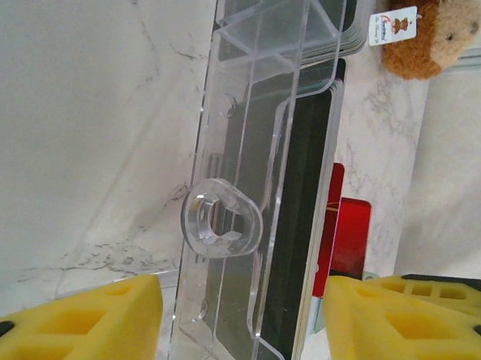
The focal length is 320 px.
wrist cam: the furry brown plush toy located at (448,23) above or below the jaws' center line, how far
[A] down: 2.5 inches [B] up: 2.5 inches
[B]
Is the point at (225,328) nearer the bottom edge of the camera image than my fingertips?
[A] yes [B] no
[A]
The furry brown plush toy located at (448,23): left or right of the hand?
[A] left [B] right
[B]
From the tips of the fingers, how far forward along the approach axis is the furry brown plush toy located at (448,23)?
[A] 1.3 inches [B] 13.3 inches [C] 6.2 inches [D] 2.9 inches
[B]
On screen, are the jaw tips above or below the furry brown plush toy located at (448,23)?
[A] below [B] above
[A]
